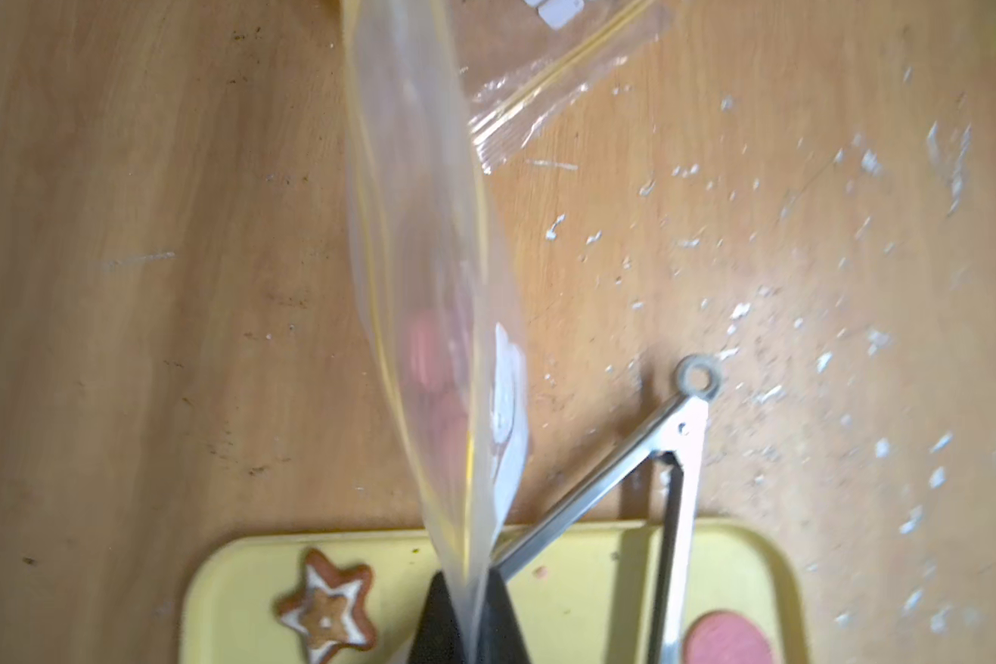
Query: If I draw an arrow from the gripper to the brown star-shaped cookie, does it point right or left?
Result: left
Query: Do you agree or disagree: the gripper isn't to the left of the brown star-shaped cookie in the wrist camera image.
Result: agree
